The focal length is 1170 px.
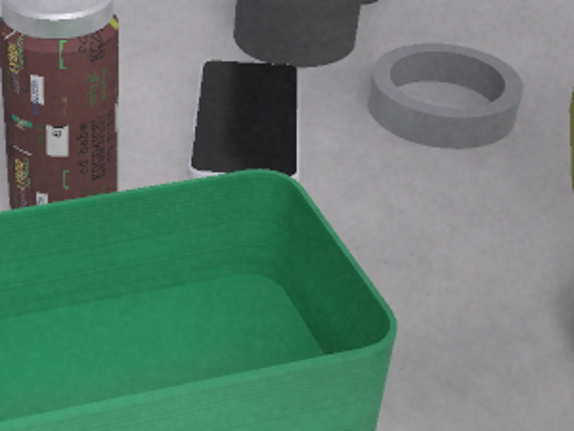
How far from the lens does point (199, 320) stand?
25.00 inches

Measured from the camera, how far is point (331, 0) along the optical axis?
33.44 inches

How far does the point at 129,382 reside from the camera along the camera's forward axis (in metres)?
0.591

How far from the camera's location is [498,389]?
2.035 feet

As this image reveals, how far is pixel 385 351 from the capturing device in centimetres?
53.3

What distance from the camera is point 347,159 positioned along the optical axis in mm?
781

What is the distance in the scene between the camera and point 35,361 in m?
0.596

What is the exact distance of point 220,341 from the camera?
62.3cm
